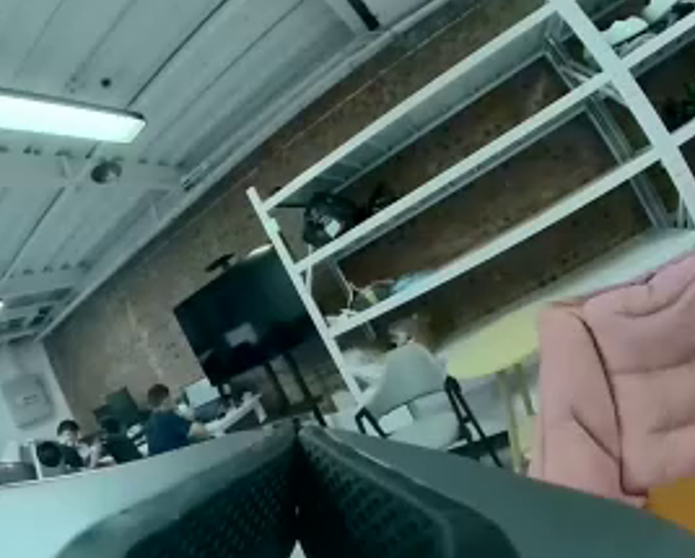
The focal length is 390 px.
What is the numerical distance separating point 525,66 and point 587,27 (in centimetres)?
66.5

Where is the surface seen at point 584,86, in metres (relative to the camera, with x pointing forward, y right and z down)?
(1.546, 1.094, -0.845)

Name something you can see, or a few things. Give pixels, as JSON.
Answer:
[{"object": "armchair", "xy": [693, 354]}]

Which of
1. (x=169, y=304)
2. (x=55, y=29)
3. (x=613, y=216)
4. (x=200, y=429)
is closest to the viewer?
(x=55, y=29)

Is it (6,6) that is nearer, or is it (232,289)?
(6,6)

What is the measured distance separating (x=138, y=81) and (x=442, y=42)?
6.359 ft

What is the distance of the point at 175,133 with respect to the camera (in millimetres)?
2732

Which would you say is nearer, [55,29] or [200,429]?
[55,29]

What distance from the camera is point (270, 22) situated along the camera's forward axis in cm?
213.7

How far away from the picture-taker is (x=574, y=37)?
197.5 cm

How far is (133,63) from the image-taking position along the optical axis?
71.82 inches

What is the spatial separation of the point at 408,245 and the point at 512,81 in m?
1.225

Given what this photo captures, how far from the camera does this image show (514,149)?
7.266 ft

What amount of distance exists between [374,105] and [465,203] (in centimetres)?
90.3

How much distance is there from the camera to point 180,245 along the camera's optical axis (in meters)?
3.339

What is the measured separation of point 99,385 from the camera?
4.160 meters

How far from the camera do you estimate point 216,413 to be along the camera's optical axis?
2.874 metres

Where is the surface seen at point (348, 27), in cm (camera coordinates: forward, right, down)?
(248.0, 3.6, -177.5)
